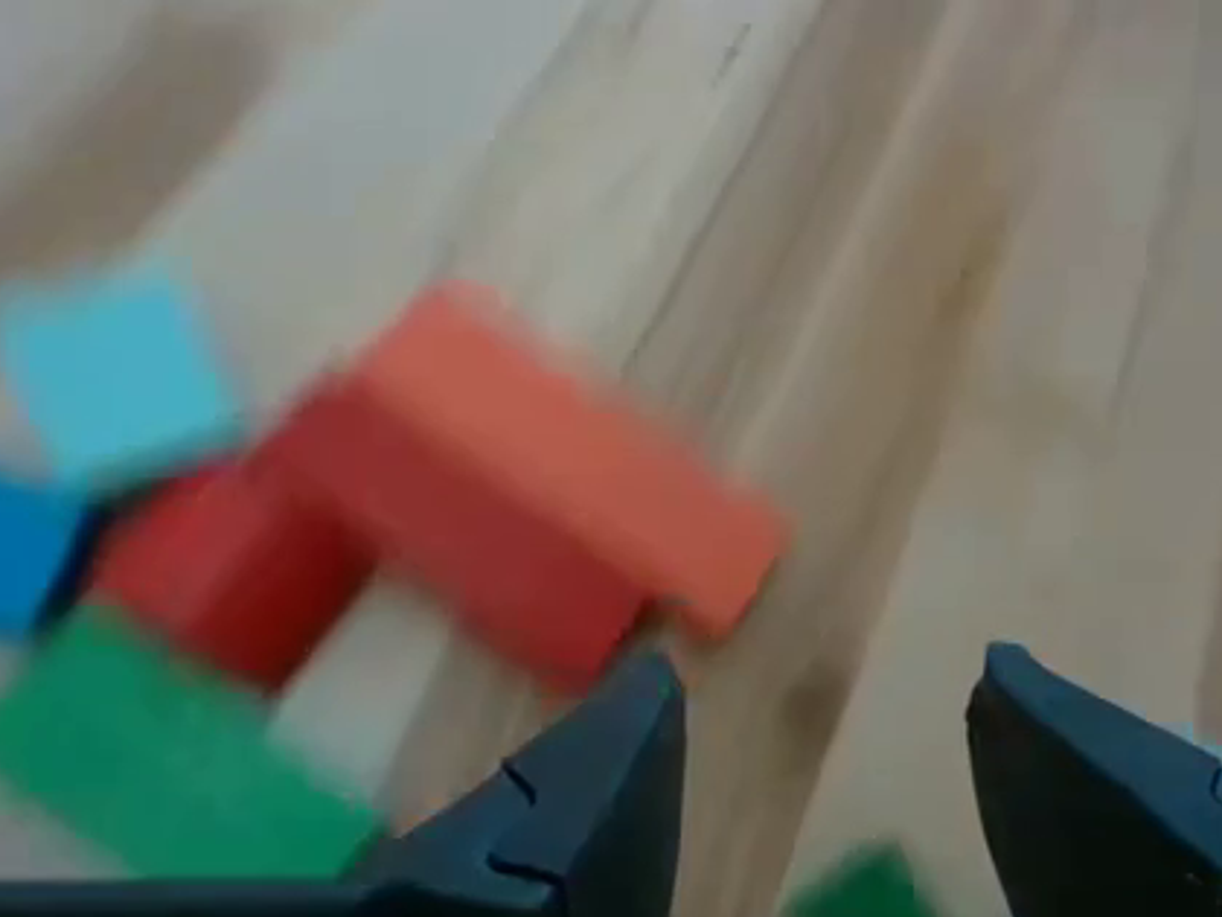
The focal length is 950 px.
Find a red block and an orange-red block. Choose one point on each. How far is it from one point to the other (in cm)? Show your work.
Red block: pixel (234, 569), depth ≈ 15.7 cm
Orange-red block: pixel (542, 435), depth ≈ 18.6 cm
Offset across the image ≈ 5.3 cm
Depth offset = 18.6 - 15.7 = 2.9 cm
Straight-line distance = √(offset across the image² + depth offset²) = √(5.3² + 2.9²) = 6.0 cm
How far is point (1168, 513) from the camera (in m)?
0.253
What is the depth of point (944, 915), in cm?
19.5
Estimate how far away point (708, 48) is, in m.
0.258
